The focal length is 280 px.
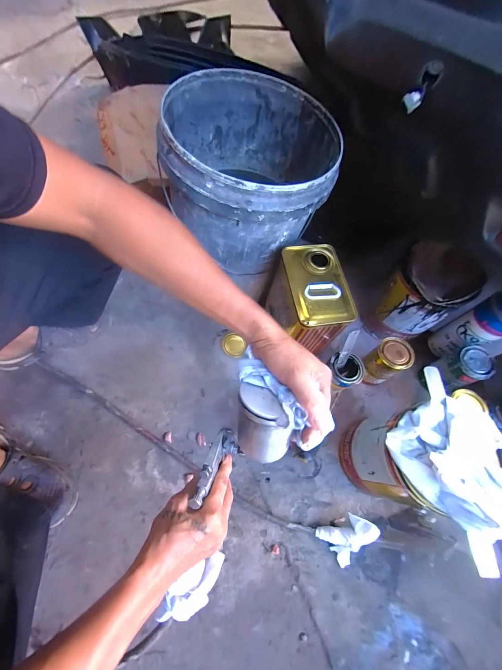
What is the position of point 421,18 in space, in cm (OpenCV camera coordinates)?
(21.7, -40.5, 38.8)

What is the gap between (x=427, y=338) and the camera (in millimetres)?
734

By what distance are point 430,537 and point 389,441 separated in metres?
0.266

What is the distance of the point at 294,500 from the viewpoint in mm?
567

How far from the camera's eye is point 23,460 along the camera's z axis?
50.4 cm

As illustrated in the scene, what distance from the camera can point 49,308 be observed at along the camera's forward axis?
485mm

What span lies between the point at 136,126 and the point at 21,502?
816 mm

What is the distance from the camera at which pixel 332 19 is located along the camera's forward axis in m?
0.444

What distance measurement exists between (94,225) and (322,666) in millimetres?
773

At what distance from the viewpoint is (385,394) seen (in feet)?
2.230

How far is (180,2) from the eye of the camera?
4.450 ft

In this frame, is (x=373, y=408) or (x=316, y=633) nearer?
(x=316, y=633)

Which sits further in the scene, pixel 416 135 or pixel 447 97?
pixel 416 135

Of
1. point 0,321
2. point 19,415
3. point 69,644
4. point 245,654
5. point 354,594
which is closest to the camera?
point 69,644

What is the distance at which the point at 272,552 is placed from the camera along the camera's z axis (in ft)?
1.720

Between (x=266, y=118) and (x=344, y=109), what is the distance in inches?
6.06

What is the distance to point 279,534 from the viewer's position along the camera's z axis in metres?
0.536

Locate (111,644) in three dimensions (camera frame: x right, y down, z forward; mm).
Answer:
(-133, 293, 239)

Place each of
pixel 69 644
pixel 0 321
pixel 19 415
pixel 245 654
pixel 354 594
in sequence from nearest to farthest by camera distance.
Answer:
pixel 69 644
pixel 0 321
pixel 245 654
pixel 354 594
pixel 19 415

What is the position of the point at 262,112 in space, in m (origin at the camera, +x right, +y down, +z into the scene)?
(0.017, -0.442, 0.575)

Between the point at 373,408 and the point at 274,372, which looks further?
the point at 373,408

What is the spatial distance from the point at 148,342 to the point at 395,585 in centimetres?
71.6

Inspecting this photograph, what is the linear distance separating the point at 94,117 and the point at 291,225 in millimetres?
942
